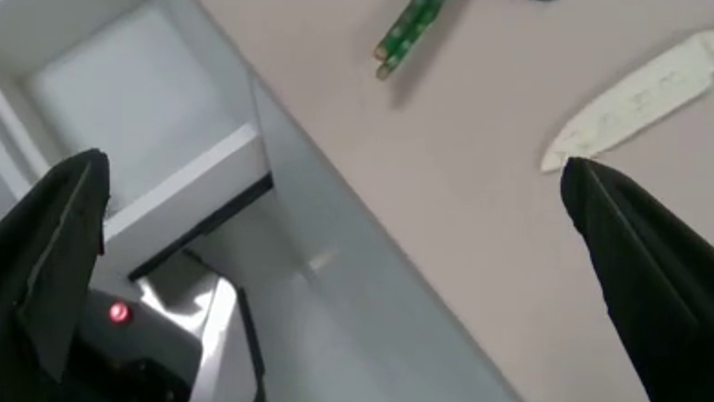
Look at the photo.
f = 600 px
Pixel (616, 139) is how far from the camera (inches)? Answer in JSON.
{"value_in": 12.5}
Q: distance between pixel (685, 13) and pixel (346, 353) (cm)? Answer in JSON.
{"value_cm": 82.2}
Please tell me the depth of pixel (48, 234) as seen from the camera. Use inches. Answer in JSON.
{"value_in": 3.5}
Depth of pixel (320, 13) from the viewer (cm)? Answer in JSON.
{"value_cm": 33.3}
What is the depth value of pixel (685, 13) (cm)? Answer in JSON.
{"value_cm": 36.7}
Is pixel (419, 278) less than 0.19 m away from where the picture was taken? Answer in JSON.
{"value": false}
